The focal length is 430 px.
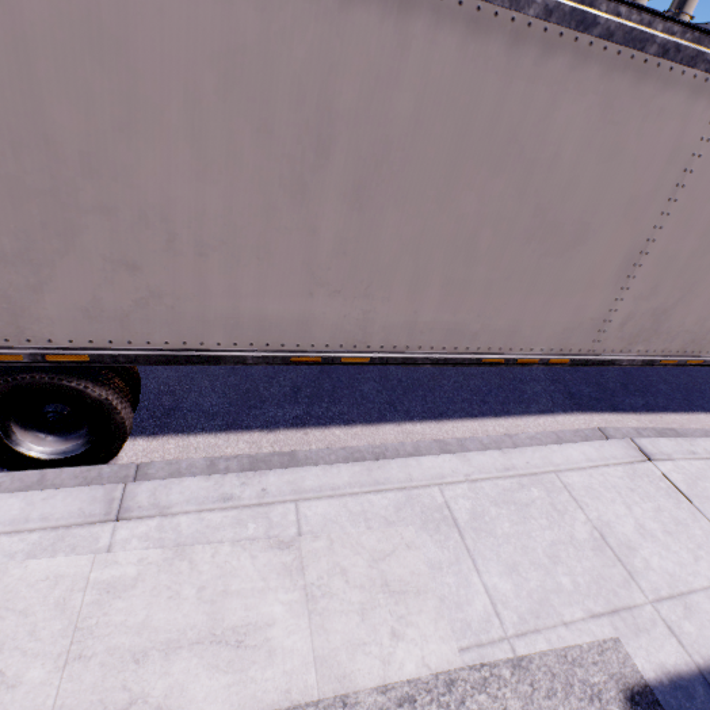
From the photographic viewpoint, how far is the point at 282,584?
9.45 ft

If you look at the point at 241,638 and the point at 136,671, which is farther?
the point at 241,638

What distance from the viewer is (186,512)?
3.32 m

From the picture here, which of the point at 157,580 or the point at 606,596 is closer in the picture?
the point at 157,580

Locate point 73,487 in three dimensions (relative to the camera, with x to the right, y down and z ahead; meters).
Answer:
(-2.07, 0.97, 3.38)

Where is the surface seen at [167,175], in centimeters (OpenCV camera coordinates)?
(-112, -108, 266)

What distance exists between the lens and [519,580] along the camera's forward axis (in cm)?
319

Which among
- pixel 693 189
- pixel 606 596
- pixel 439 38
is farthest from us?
pixel 693 189

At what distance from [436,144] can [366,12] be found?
85cm

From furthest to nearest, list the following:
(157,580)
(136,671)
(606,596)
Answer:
(606,596) → (157,580) → (136,671)

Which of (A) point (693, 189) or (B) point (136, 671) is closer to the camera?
(B) point (136, 671)

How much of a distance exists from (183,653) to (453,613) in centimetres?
167

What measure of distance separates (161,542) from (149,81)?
113 inches

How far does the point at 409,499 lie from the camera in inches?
145

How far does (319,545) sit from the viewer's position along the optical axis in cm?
316

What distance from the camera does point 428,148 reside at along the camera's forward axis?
9.42 ft

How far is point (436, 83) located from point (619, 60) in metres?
1.32

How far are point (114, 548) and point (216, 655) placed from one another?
1.07m

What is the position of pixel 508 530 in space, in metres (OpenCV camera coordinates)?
(1.28, 1.45, 3.54)

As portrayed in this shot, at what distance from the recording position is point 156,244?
288 centimetres

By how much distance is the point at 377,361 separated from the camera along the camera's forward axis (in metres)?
3.80

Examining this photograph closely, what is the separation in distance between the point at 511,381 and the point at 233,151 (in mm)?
4602

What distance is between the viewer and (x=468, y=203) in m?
3.16
